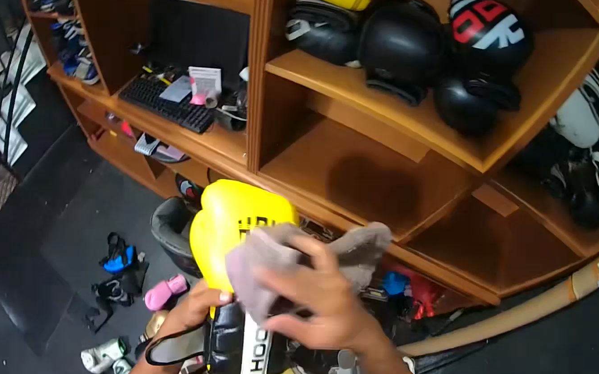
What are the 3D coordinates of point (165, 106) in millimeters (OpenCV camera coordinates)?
(-470, -286, 863)

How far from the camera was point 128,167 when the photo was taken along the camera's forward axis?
5.128 feet

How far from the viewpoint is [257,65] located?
19.55 inches

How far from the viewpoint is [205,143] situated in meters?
0.845

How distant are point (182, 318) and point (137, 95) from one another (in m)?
0.902

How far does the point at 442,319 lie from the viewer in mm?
1008

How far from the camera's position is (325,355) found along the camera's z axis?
53.6 centimetres

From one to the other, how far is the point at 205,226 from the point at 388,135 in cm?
79.4

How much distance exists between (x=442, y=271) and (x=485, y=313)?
41.3 cm

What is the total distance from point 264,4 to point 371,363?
1.815 ft

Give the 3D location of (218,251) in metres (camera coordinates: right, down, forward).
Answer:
(-0.102, 0.082, 0.333)

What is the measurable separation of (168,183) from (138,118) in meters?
0.689

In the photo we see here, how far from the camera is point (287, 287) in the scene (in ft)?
0.814

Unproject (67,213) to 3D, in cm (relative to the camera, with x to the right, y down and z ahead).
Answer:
(-161.5, 18.6, 141.2)

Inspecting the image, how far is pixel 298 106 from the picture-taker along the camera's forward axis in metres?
0.961

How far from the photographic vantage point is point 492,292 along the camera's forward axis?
2.497 ft

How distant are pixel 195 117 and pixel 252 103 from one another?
0.391 meters

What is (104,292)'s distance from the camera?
46.69 inches
